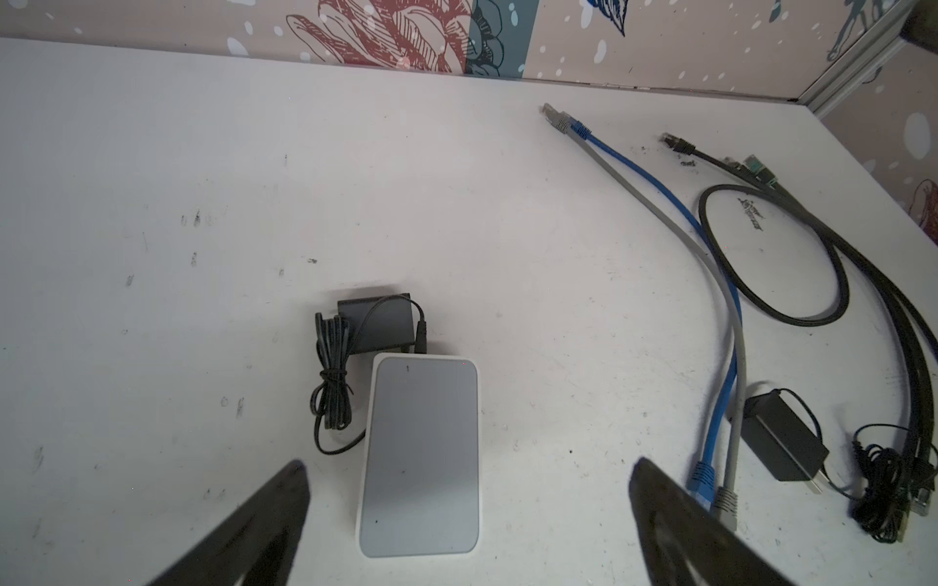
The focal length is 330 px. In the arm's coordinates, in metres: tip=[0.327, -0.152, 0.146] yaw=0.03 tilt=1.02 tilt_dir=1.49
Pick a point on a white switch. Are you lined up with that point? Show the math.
White switch: at (421, 457)
Going straight down, the gripper lands at: (427, 488)
Offset right in the image ~ -0.005 m
Offset up in the image ~ 0.015 m
Image right, in the arm's axes = (cos(yaw), sin(yaw)) = (cos(0.03), sin(0.03)) = (1.000, 0.030)
Image up, in the arm's axes = (-sin(yaw), cos(yaw)) = (-0.030, 1.000)
Move = offset right * image right + offset up * image up = -0.005 * (1.000, 0.030) + 0.015 * (-0.030, 1.000) = (-0.005, 0.015) m
Goal = tip + move = (0.327, -0.152) + (-0.005, 0.015) = (0.322, -0.137) m
Length of the move = sqrt((-0.005)**2 + 0.015**2) = 0.016 m
Lined up (within 0.02 m)? 0.016 < 0.02, so yes
